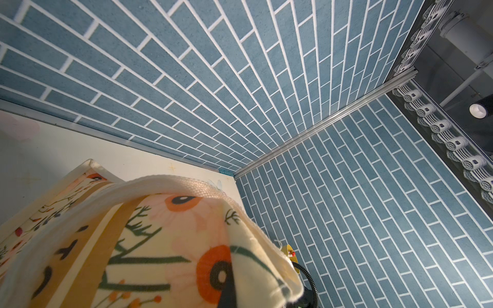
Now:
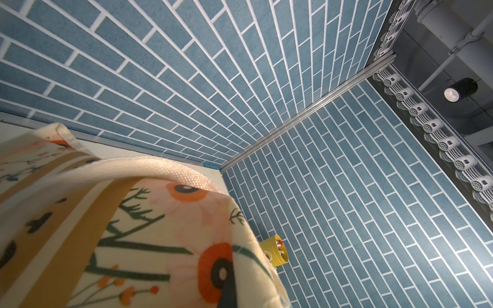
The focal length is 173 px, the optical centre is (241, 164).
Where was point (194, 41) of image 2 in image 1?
[223, 58]
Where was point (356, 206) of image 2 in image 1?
[372, 221]
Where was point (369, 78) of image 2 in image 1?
[388, 93]
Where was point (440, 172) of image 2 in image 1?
[464, 191]
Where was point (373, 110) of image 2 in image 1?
[393, 125]
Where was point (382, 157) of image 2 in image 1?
[400, 172]
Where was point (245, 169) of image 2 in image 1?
[258, 177]
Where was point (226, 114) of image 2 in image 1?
[244, 124]
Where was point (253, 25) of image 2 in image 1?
[278, 44]
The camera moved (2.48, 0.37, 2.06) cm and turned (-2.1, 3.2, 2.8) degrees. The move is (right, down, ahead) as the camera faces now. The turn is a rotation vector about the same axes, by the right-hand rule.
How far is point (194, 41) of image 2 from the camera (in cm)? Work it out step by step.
Match in image 1: (223, 58)
Lens distortion: small, but non-square pixels can throw off triangulation
Depth ~ 36.2 cm
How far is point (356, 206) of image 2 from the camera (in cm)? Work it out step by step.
Match in image 1: (372, 221)
Lens distortion: small
Without the rotation = (372, 221) rotated by (2.1, -3.2, -2.8) degrees = (358, 206)
Parallax in x = 358 - 356 = 2 px, too small to triangulate
Depth ~ 76.5 cm
